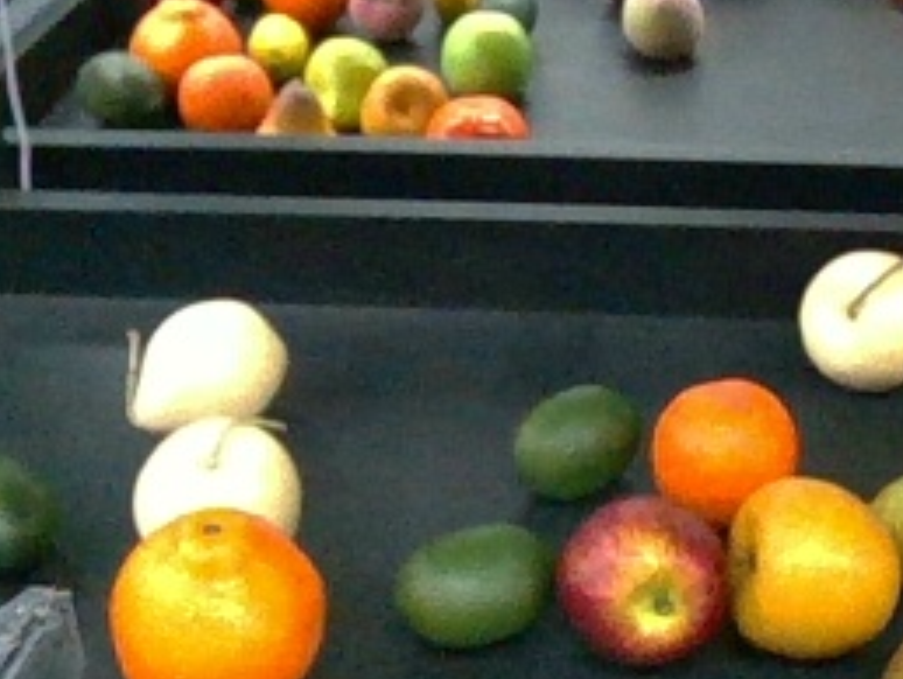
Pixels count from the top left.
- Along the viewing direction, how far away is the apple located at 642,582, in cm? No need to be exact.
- 66 cm
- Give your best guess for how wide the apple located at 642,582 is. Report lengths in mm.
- 80 mm
